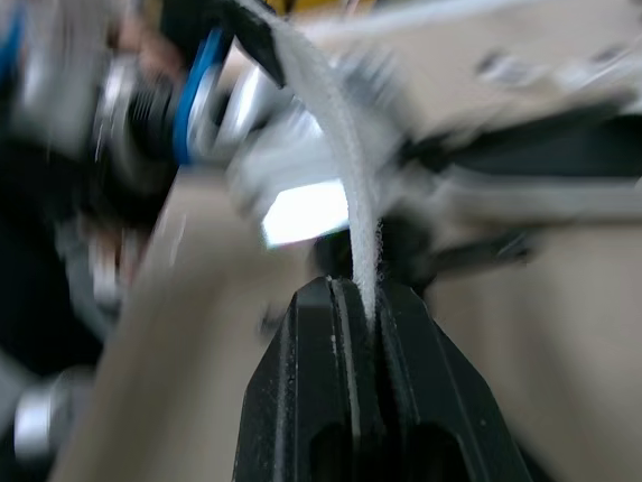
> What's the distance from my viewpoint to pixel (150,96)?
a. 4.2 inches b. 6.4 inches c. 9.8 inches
c
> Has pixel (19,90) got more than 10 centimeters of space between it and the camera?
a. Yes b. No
a
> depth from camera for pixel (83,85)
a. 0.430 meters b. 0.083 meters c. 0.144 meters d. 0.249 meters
d
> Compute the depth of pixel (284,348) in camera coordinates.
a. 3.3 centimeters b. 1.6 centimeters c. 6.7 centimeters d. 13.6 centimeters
c
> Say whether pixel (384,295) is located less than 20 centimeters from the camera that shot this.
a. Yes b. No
a
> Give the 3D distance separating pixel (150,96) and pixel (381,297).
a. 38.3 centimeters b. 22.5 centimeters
b
